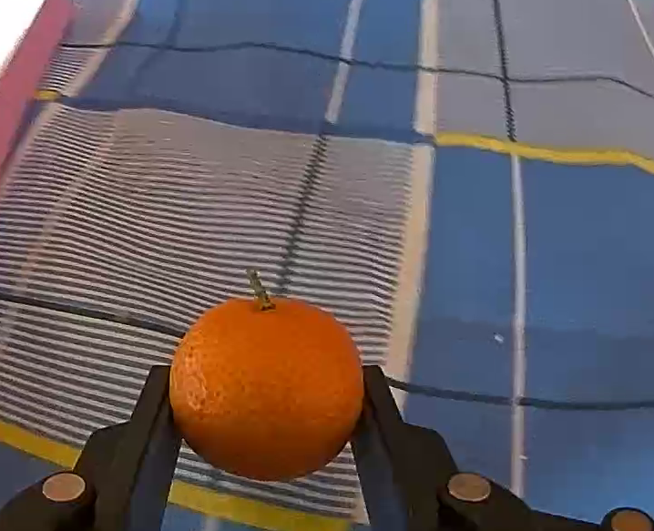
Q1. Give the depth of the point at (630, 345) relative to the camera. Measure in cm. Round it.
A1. 17 centimeters.

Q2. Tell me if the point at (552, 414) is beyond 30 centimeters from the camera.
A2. No.

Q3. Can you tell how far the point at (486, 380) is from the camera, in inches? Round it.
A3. 6 inches.

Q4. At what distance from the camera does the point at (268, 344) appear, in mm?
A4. 101 millimeters.

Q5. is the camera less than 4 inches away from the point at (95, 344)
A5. No.

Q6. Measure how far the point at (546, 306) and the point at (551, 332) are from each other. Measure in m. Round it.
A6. 0.01 meters.

